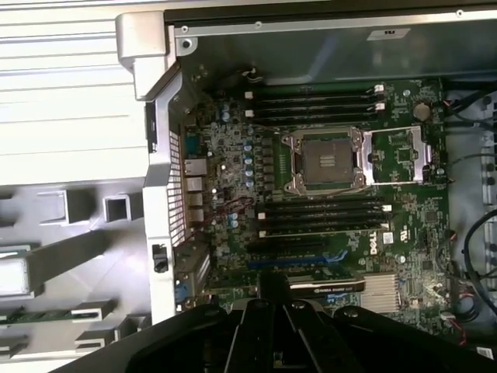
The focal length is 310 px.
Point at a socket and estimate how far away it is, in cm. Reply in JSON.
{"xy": [325, 161], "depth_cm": 35.5}
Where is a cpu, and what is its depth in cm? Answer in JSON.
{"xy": [12, 277], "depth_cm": 23.6}
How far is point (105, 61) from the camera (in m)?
0.374
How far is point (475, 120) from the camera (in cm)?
36.9
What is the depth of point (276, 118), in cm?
35.4
